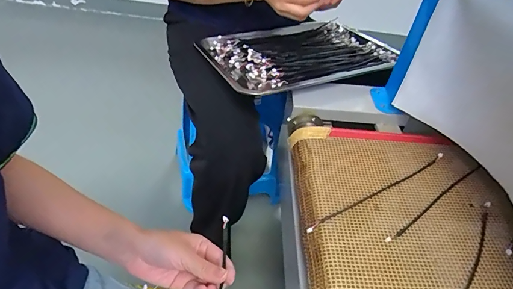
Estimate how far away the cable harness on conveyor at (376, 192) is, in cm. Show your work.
Opposite edges: (305, 231), (443, 155)
Real size ≈ 23.0 cm
Apparent size = √((443 − 305)² + (231 − 155)²) = 158 px
Focal length ≈ 340 px
Depth = focal length × real size ÷ apparent size = 340 × 23.0 ÷ 158 = 49.5 cm
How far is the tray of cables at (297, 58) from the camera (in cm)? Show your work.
Opposite edges: (219, 74), (394, 48)
Real size ≈ 37.9 cm
Apparent size = √((394 − 219)² + (74 − 48)²) = 177 px
Depth = focal length × real size ÷ apparent size = 340 × 37.9 ÷ 177 = 72.8 cm
